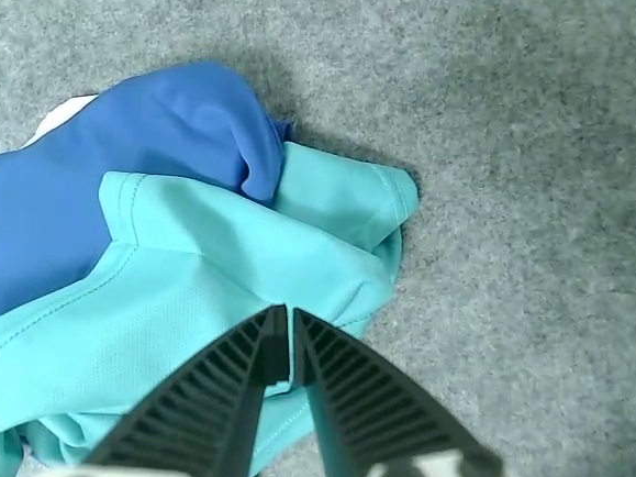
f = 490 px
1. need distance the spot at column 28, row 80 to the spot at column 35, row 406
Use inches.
8.0 inches
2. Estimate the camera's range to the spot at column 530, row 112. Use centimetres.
24.2 centimetres or so.
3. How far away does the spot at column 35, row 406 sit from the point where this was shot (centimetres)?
Maybe 20.2 centimetres.
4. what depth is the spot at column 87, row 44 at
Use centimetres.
29.2 centimetres, roughly.
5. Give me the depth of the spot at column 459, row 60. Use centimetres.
Roughly 24.7 centimetres from the viewpoint.
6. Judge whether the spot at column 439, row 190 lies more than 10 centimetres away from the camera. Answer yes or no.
Yes
